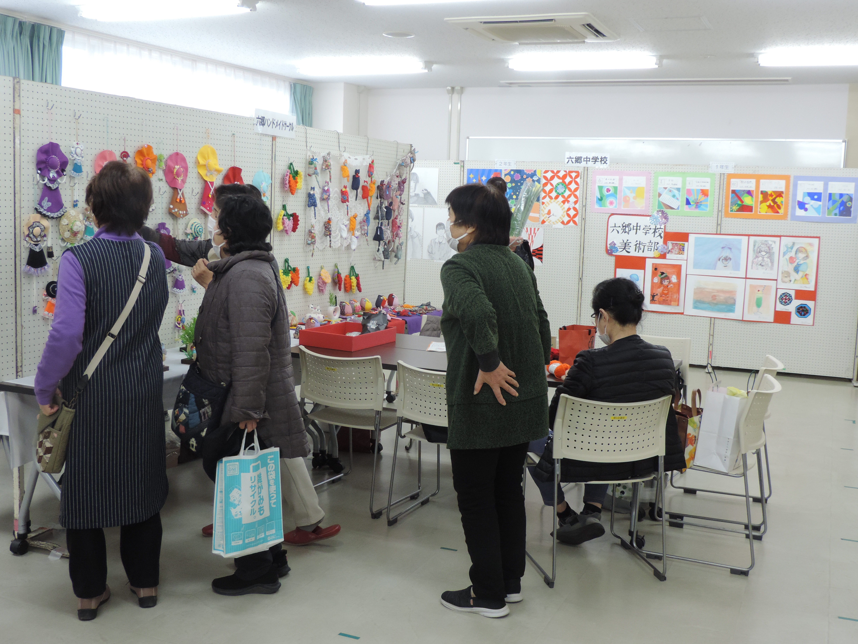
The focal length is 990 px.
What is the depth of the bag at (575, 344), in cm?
462.1
